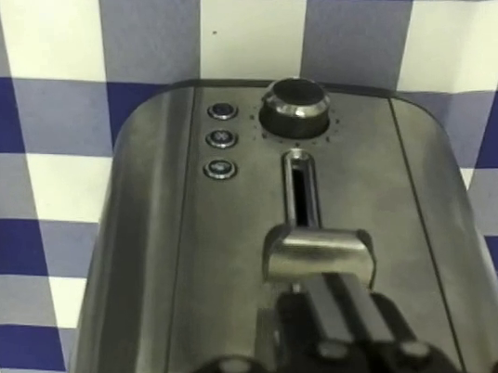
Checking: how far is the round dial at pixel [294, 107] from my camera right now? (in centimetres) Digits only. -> 24.8
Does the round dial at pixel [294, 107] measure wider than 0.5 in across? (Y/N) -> Y.
